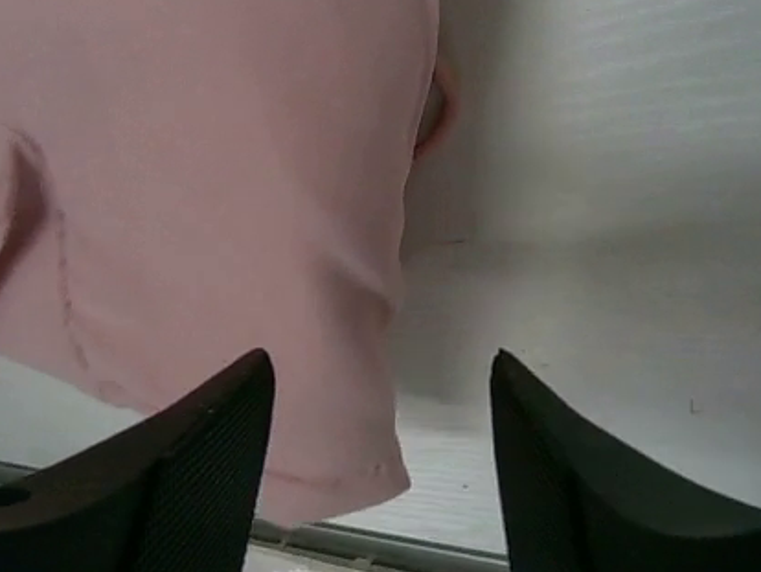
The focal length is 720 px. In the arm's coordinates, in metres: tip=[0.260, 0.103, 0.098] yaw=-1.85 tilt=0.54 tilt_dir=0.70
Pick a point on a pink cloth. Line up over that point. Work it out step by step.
Pink cloth: pixel (125, 59)
Where the gripper would land: (523, 187)
Gap right in the image ≈ -0.122 m
Gap up in the image ≈ 0.029 m
Image right, in the arm's axes = (cos(yaw), sin(yaw)) = (cos(-1.85), sin(-1.85)) = (-0.276, -0.961)
Image up, in the arm's axes = (-sin(yaw), cos(yaw)) = (0.961, -0.276)
Move = gap right × image right + gap up × image up = -0.122 × (-0.276, -0.961) + 0.029 × (0.961, -0.276) = (0.062, 0.109) m
Goal = tip + move = (0.260, 0.103) + (0.062, 0.109) = (0.322, 0.212) m
Length of the move = √(0.062² + 0.109²) = 0.125 m
Lined up before the move (within 0.02 m)? 0.125 ≥ 0.02, so no
